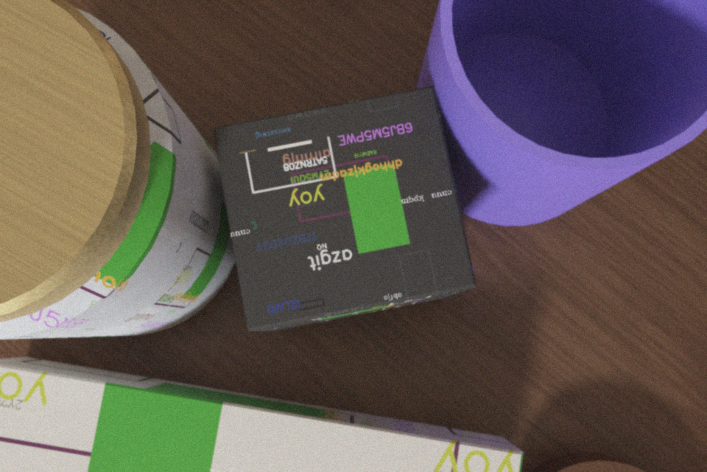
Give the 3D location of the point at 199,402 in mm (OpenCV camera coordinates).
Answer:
(-51, 55, 251)

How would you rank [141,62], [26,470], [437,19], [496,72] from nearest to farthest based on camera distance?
[141,62], [437,19], [26,470], [496,72]

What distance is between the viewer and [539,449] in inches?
11.25

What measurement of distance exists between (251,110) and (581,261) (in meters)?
0.143

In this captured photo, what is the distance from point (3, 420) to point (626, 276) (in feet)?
0.757

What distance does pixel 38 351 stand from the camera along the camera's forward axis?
290 mm

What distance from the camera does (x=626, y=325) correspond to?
0.956 ft

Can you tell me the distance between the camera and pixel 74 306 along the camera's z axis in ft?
0.568

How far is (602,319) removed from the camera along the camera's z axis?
0.292 m

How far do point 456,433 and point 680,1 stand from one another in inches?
6.30

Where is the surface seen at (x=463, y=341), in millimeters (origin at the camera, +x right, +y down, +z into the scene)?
(42, 41, 291)

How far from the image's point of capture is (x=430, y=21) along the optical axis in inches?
12.05

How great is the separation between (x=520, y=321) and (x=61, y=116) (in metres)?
0.191

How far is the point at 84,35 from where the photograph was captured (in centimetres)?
16.2

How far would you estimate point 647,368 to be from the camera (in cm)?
28.9

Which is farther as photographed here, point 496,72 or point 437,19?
point 496,72

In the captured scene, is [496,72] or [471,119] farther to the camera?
[496,72]
